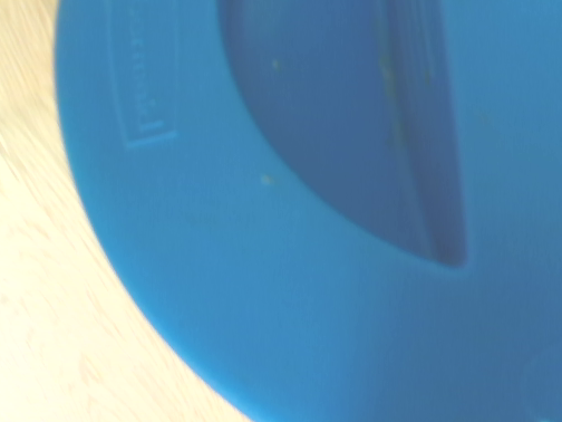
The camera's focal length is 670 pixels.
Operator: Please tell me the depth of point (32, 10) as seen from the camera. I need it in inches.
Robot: 12.3 in
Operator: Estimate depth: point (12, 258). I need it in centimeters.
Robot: 39.7 cm
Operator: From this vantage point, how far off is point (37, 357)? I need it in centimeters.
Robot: 44.4 cm
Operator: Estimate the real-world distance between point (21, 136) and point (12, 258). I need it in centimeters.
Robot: 8.3 cm
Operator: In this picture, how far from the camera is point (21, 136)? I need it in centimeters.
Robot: 35.2 cm
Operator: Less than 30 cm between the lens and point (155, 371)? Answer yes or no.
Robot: no
